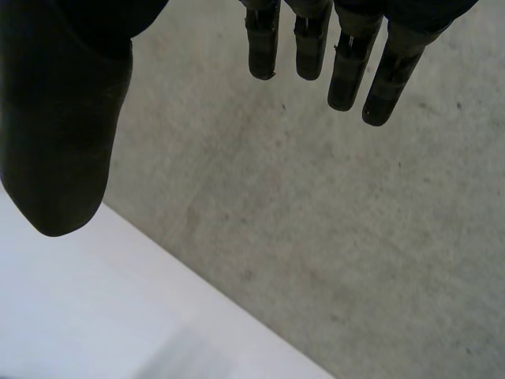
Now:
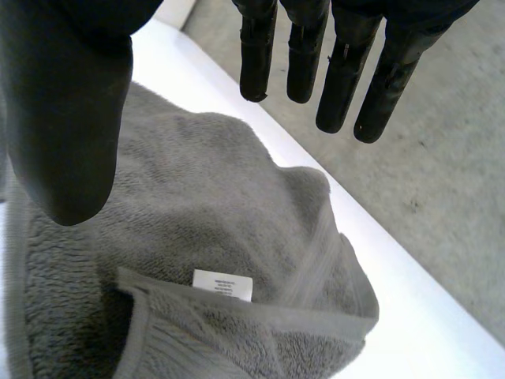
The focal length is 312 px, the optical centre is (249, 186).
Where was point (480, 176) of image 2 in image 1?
[289, 242]
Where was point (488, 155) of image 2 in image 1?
[291, 225]
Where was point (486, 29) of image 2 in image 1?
[268, 129]
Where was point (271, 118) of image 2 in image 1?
[112, 211]
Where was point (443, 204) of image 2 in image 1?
[269, 269]
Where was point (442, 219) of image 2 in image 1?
[271, 282]
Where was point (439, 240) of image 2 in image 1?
[273, 300]
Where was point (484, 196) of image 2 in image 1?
[295, 257]
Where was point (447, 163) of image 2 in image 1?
[264, 235]
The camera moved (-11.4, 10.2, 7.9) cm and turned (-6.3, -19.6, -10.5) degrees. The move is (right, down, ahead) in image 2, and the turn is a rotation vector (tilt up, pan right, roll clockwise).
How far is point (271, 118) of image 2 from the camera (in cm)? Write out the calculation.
In image 1: (112, 211)
Lens distortion: small
Without the rotation = (112, 211) rotated by (6.3, 19.6, 10.5) degrees = (227, 162)
Disparity in x = 227 - 271 = -44 px
Pixels from centre = 227 - 249 = -22 px
Depth = (focal length × move right - pixels from centre × move ahead) / disparity = (312 × (-11.4) - (-22) × 7.9) / (-44) = (-3556.8 - (-173.8)) / (-44) = -3383 / (-44) = 76.9 cm
